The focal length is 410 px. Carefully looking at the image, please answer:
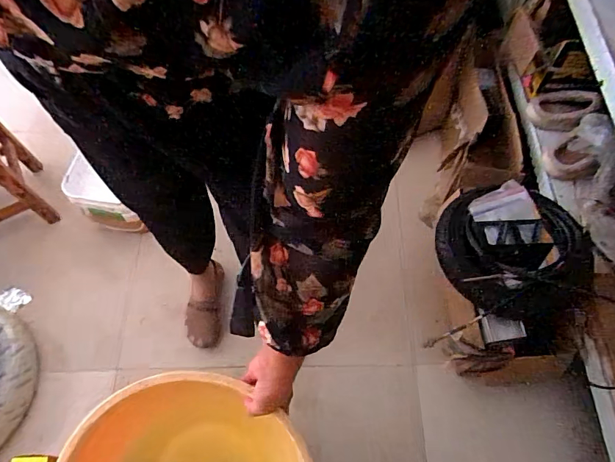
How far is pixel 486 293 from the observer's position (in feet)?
3.21

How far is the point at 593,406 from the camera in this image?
3.002 feet

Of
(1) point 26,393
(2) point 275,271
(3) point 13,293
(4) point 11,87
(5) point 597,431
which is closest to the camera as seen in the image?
(2) point 275,271

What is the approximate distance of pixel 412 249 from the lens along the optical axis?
4.378 feet

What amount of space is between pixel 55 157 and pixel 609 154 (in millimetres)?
1673

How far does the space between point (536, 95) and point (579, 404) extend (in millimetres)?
849

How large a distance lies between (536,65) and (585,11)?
0.16m

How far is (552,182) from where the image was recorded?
1.12 m

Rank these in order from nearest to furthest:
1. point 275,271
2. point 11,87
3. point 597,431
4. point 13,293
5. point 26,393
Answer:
point 275,271
point 597,431
point 26,393
point 13,293
point 11,87

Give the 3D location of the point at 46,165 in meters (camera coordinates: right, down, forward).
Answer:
(-0.875, -0.208, 1.489)

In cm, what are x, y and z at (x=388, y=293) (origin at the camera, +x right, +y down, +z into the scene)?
(26.7, 21.2, 132.6)

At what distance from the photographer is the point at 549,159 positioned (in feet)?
3.76

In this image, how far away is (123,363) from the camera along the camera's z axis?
1118 millimetres

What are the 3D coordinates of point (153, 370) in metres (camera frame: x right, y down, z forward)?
(-0.417, 0.385, 1.117)

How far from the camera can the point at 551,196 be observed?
1.11 m

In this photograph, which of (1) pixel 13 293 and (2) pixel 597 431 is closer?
(2) pixel 597 431

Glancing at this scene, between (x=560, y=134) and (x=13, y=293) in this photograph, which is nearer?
(x=560, y=134)

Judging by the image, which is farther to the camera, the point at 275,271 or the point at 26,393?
the point at 26,393

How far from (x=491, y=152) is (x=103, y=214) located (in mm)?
1168

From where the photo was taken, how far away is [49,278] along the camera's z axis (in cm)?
138.8

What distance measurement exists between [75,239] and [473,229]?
4.198ft

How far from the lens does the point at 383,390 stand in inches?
47.47

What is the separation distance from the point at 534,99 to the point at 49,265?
5.198ft
